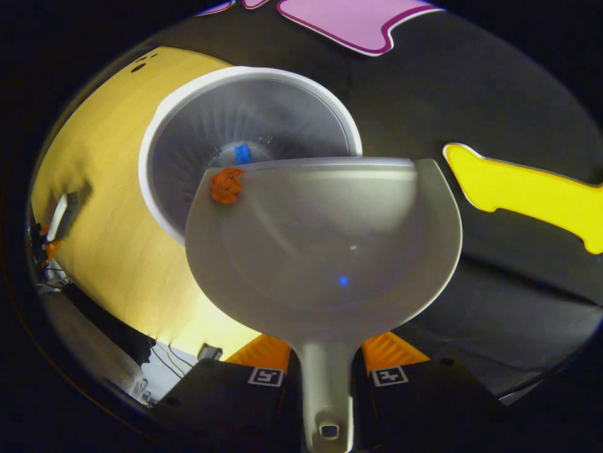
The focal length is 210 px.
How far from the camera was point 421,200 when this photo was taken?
158 mm

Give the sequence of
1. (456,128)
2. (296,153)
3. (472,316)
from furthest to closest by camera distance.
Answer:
(472,316), (296,153), (456,128)

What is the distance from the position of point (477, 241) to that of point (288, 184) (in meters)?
0.46

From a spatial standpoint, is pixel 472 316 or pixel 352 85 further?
pixel 472 316

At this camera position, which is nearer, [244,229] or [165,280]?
[244,229]

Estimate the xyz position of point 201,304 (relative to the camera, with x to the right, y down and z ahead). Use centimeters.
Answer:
(-24.1, 20.4, 40.1)

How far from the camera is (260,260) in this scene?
171 millimetres

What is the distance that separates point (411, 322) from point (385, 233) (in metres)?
0.56

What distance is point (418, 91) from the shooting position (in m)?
0.15

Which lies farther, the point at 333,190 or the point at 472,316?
the point at 472,316

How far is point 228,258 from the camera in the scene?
16.7 cm

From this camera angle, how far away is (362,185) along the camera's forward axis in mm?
170

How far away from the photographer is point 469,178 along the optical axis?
205 millimetres

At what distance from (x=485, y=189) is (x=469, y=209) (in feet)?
0.30

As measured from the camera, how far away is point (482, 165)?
0.540ft

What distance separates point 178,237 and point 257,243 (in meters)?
0.07

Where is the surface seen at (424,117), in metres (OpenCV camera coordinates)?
(0.147, -0.157, 0.180)

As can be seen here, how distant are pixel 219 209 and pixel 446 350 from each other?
71.8 centimetres

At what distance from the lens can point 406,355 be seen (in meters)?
0.07

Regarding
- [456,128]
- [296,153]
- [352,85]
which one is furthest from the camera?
[296,153]

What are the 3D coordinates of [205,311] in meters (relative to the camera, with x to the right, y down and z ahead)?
(-0.237, 0.226, 0.405)

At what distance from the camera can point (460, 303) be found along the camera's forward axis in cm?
39.6

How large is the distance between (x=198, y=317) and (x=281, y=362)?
434 mm
